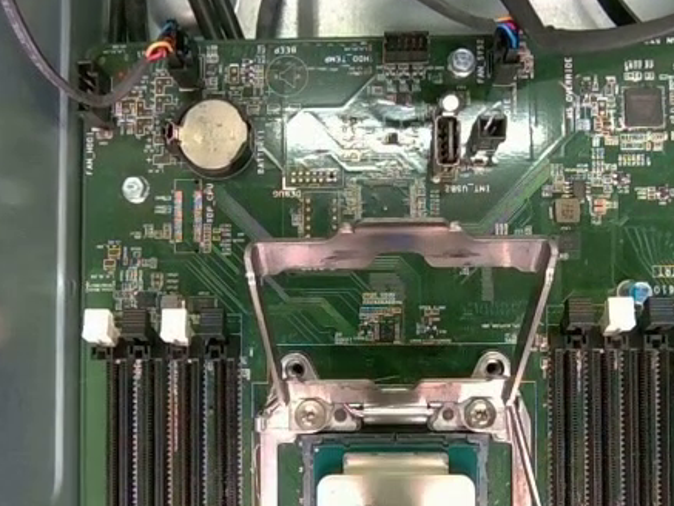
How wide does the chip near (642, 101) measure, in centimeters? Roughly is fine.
1 cm.
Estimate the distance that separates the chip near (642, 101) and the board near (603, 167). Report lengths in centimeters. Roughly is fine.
2 cm.
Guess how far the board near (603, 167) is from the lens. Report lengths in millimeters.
173 mm.
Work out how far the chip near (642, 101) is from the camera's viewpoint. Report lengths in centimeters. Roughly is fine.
17 cm.
